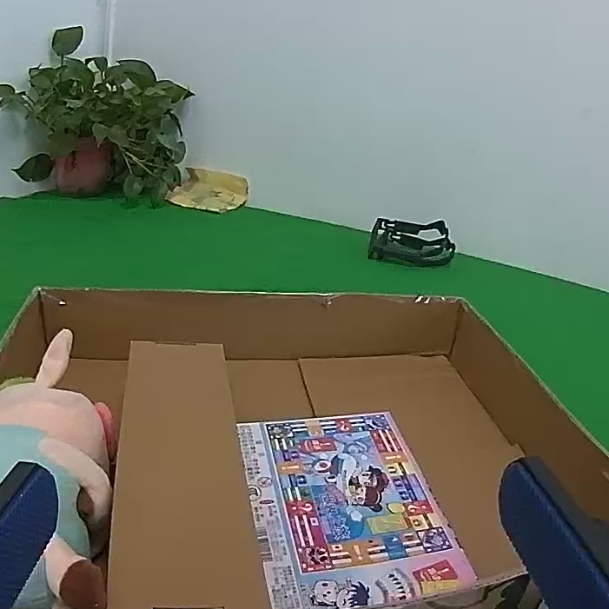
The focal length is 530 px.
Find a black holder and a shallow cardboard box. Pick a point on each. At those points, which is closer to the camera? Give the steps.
Black holder: pixel (411, 240), depth ≈ 107.0 cm
Shallow cardboard box: pixel (545, 399), depth ≈ 44.5 cm
Depths: 44.5 < 107.0
Closer: shallow cardboard box
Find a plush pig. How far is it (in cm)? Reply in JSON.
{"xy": [32, 443], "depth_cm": 29.3}
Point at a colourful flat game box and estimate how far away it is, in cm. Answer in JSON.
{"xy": [353, 503], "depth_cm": 36.1}
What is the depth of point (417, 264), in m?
1.031
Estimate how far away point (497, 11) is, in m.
0.919
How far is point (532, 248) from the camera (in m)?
1.058
